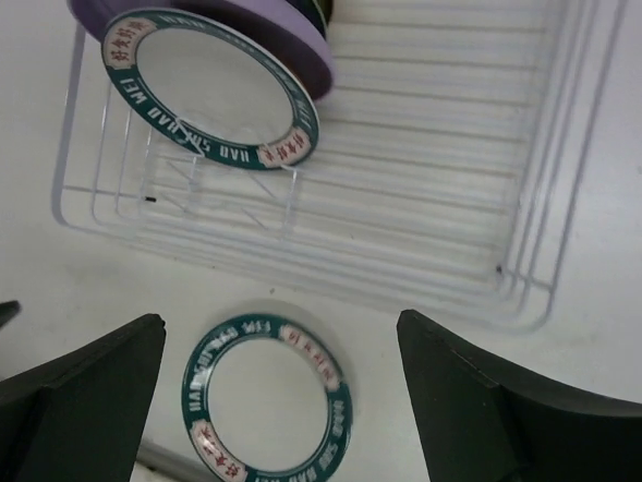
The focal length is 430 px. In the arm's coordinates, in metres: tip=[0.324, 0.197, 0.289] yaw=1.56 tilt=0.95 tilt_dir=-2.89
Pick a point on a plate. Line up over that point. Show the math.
Plate: pixel (209, 87)
Where the gripper would land: (386, 292)
Error right in the image ≈ -0.123 m
Error up in the image ≈ 0.168 m
Image right, in the arm's axes = (cos(yaw), sin(yaw)) = (cos(1.56), sin(1.56)) = (0.011, 1.000)
Image up, in the arm's axes = (-sin(yaw), cos(yaw)) = (-1.000, 0.011)
Move = error right · image right + error up · image up = -0.123 · (0.011, 1.000) + 0.168 · (-1.000, 0.011) = (-0.169, -0.121) m
Goal = tip + move = (0.324, 0.197) + (-0.169, -0.121) = (0.155, 0.076) m
Length of the move = √((-0.169)² + (-0.121)²) = 0.208 m
Lined up before moving (within 0.02 m)? 0.208 ≥ 0.02, so no
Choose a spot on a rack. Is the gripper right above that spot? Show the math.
Rack: pixel (432, 199)
Where the gripper would land: (386, 292)
Error right in the image ≈ 0.042 m
Error up in the image ≈ 0.082 m
Image right, in the arm's axes = (cos(yaw), sin(yaw)) = (cos(1.56), sin(1.56)) = (0.011, 1.000)
Image up, in the arm's axes = (-sin(yaw), cos(yaw)) = (-1.000, 0.011)
Move = error right · image right + error up · image up = 0.042 · (0.011, 1.000) + 0.082 · (-1.000, 0.011) = (-0.082, 0.043) m
Goal = tip + move = (0.324, 0.197) + (-0.082, 0.043) = (0.242, 0.240) m
Length of the move = √((-0.082)² + 0.043²) = 0.093 m
Lined up (within 0.02 m)? 0.093 ≥ 0.02, so no
